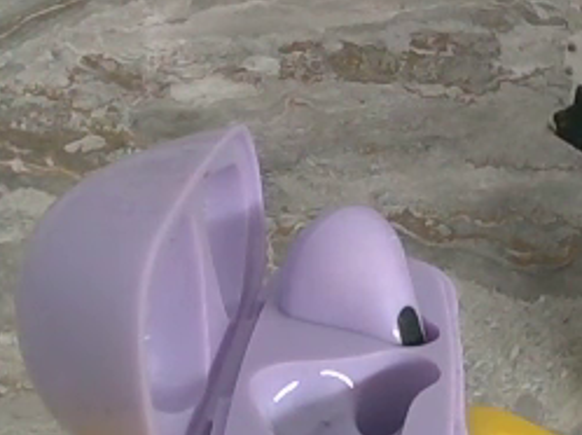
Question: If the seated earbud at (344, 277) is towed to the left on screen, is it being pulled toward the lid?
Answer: yes

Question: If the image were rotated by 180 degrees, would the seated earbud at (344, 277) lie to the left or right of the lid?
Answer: left

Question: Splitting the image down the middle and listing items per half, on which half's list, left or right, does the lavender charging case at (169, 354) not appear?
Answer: right

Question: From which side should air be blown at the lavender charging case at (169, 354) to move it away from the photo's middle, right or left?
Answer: right

